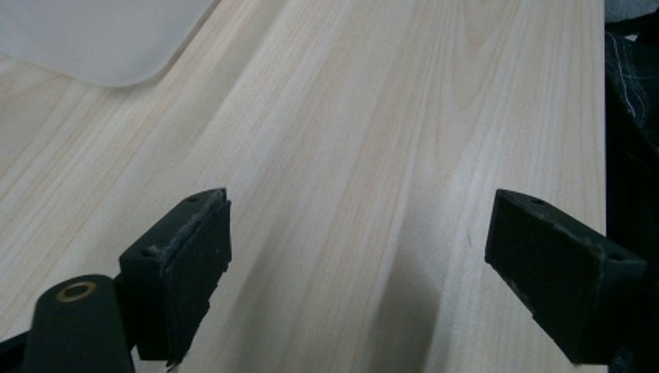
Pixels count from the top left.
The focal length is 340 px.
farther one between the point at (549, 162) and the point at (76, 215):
the point at (549, 162)
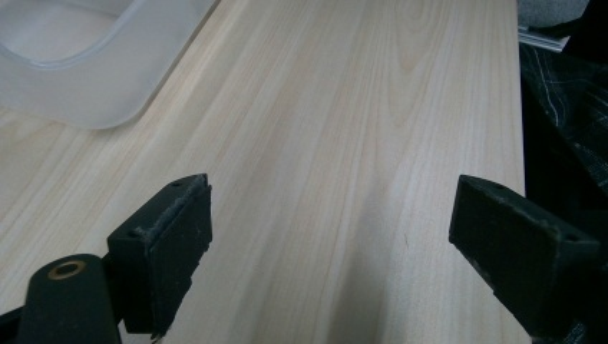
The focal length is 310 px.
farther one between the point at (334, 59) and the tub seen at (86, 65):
the point at (334, 59)
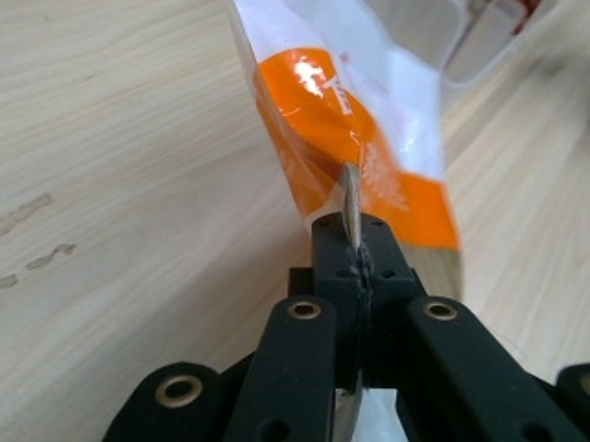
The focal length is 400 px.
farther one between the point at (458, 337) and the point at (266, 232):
the point at (266, 232)
